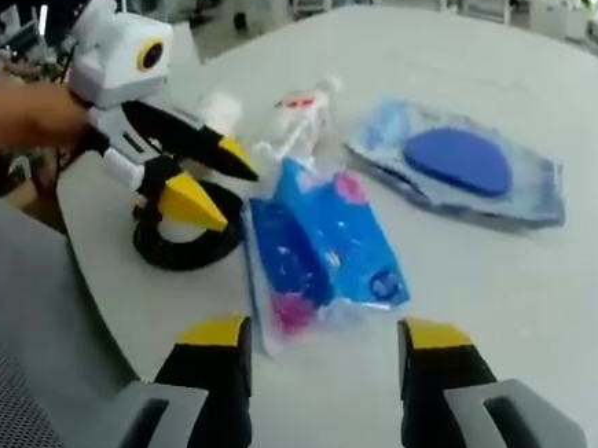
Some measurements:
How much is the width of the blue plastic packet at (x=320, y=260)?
10.4 cm
